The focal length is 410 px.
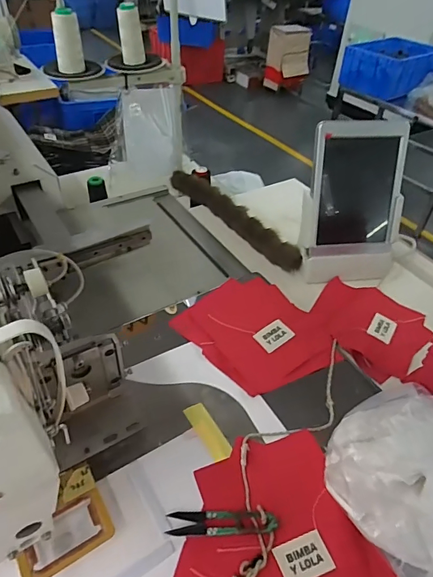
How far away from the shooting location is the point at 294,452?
0.450 meters

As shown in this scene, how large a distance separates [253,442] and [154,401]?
12.5 centimetres

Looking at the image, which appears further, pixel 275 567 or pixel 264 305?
pixel 264 305

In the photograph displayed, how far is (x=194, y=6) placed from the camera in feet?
2.778

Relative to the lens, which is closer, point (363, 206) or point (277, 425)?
point (277, 425)

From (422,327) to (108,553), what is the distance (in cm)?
51.8

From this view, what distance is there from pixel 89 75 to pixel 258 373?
2.355 feet

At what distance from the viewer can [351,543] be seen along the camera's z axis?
39.4 cm

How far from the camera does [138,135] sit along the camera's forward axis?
973mm

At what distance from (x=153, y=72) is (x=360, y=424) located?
834mm

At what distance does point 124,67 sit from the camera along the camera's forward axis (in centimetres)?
86.5

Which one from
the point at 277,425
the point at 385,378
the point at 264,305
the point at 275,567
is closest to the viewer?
the point at 275,567

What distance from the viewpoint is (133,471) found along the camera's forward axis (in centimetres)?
43.6

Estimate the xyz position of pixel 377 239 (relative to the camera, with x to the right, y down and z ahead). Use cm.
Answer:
(26.2, -8.0, 66.7)

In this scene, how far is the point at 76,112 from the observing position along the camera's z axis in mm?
1672

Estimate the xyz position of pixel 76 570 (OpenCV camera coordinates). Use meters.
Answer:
(-0.127, 0.254, 0.369)

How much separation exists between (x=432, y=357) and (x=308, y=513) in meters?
0.245

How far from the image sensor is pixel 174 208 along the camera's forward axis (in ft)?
2.697

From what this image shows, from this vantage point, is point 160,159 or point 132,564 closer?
point 132,564

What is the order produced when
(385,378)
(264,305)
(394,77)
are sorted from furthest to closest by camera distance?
1. (394,77)
2. (264,305)
3. (385,378)

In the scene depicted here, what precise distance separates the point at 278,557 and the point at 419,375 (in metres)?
0.286

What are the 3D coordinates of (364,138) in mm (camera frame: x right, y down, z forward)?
(221, -224, 611)

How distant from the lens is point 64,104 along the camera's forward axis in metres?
1.661
